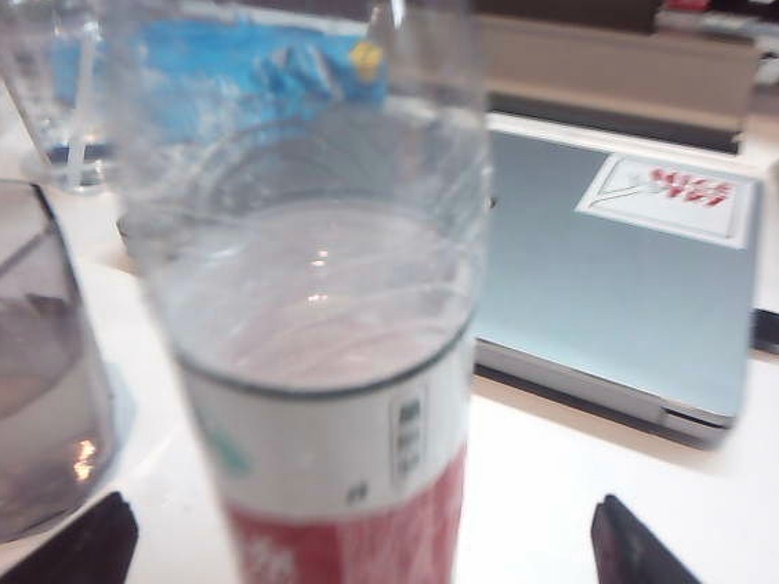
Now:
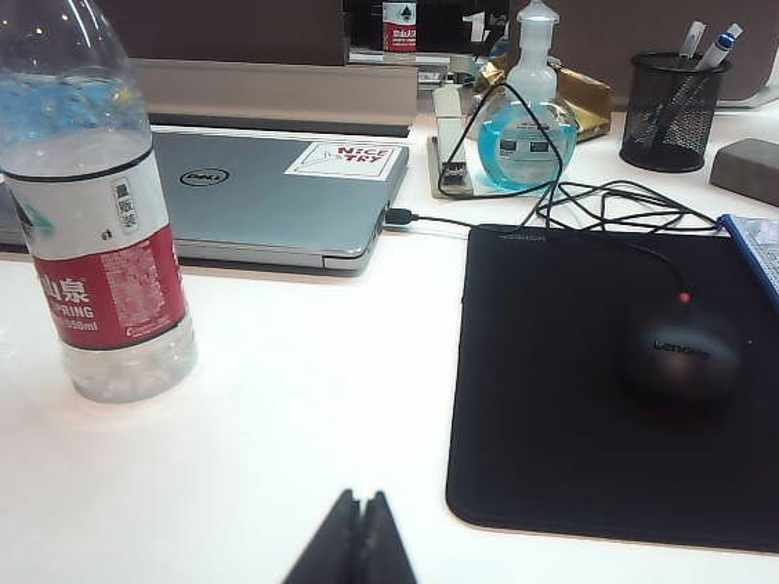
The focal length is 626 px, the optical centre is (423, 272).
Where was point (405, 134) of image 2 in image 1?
[733, 147]
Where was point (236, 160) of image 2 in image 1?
[505, 174]
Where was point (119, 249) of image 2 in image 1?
[376, 514]
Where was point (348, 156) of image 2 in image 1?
[670, 189]
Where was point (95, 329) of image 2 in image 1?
out of view
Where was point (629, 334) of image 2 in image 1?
out of view
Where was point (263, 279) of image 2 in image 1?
[551, 418]
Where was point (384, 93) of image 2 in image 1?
[704, 80]
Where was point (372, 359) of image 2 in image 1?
out of view
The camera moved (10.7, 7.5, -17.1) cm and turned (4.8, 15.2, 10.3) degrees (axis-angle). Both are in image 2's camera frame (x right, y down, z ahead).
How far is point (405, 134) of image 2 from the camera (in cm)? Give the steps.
Match in image 1: (733, 147)
Lens distortion: small
Corrected for the turn = (733, 147) rotated by (-4.8, -15.2, -10.3) degrees = (525, 175)
Parallax in x = 525 - 405 = 120 px
Pixels from centre = 525 - 423 = 102 px
Depth = (focal length * move right - pixels from centre * move ahead) / parallax = (626 * 10.7 - 102 * (-17.1)) / 120 = (6698.2 - (-1744.2)) / 120 = 8442.4 / 120 = 70.4 cm
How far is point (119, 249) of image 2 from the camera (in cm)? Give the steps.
Match in image 1: (376, 514)
Lens distortion: small
Corrected for the turn = (376, 514) rotated by (-4.8, -15.2, -10.3) degrees = (251, 611)
Parallax in y = 611 - 249 = 362 px
Pixels from centre = 611 - 272 = 339 px
Depth = (focal length * move down - pixels from centre * move ahead) / parallax = (626 * 7.5 - 339 * (-17.1)) / 362 = (4695 - (-5796.9)) / 362 = 10491.9 / 362 = 29.0 cm
